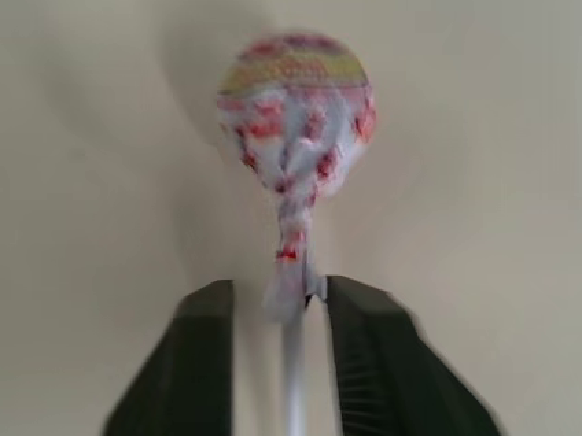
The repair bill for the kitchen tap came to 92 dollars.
what depth is the spot at 153,237 at
I need it in mm. A rough figure will do. Leave out the unit.
102

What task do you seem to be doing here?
Picking up or holding a lollipop

How much distance separates the camera from the spot at 99,172? I need it in mm. A rough figure will do. Leave out the unit.
101

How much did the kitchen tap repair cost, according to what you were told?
92 dollars

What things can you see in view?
I can see a wrapped lollipop, two dark gripper fingers and a plain pale surface.

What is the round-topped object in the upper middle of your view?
It is a lollipop in a white, red and yellow wrapper.

